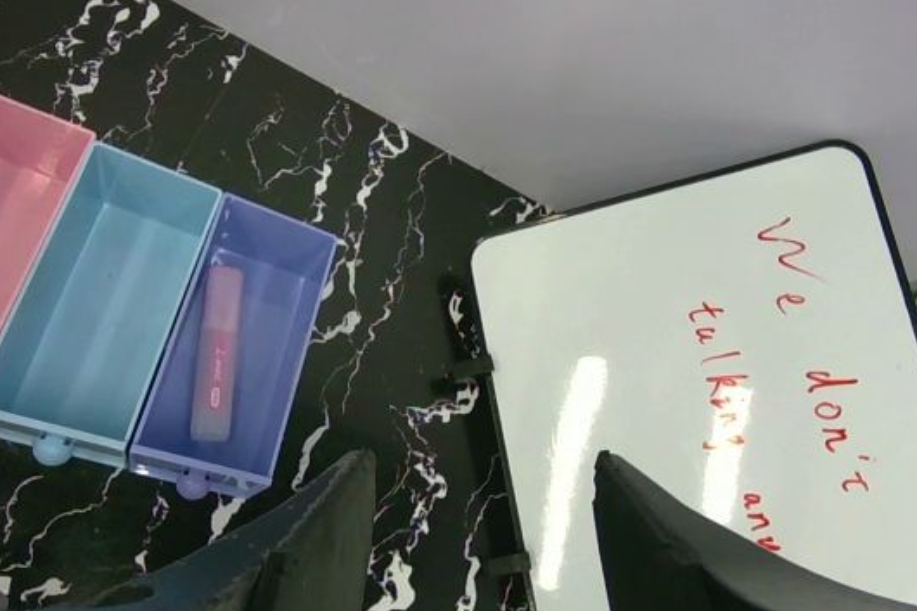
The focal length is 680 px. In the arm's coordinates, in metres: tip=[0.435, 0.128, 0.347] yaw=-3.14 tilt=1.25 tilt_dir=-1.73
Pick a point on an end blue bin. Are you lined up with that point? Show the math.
End blue bin: pixel (282, 257)
Spot straight below the gripper: (265, 571)
Gap right in the image ≈ -0.014 m (as if seen from straight overhead; perspective puts the point's pixel right of the landing spot)
Gap up in the image ≈ 0.208 m
Image right, in the arm's axes = (cos(yaw), sin(yaw)) = (cos(-3.14), sin(-3.14)) = (-1.000, -0.002)
Image up, in the arm's axes = (-sin(yaw), cos(yaw)) = (0.002, -1.000)
Move = gap right * image right + gap up * image up = -0.014 * (-1.000, -0.002) + 0.208 * (0.002, -1.000) = (0.014, -0.208) m
Target = tip + move = (0.435, 0.128) + (0.014, -0.208) = (0.449, -0.080) m
Distance to move = sqrt(0.014^2 + (-0.208)^2) = 0.208 m
Lined up (within 0.02 m)? 0.208 >= 0.02, so no
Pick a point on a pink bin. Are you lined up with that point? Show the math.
Pink bin: pixel (2, 158)
Spot straight below the gripper: (265, 571)
Gap right in the image ≈ -0.189 m
Gap up in the image ≈ 0.244 m
Image right, in the arm's axes = (cos(yaw), sin(yaw)) = (cos(-3.14), sin(-3.14)) = (-1.000, -0.002)
Image up, in the arm's axes = (-sin(yaw), cos(yaw)) = (0.002, -1.000)
Move = gap right * image right + gap up * image up = -0.189 * (-1.000, -0.002) + 0.244 * (0.002, -1.000) = (0.189, -0.244) m
Target = tip + move = (0.435, 0.128) + (0.189, -0.244) = (0.624, -0.116) m
Distance to move = sqrt(0.189^2 + (-0.244)^2) = 0.309 m
Lined up (within 0.02 m)? 0.309 >= 0.02, so no
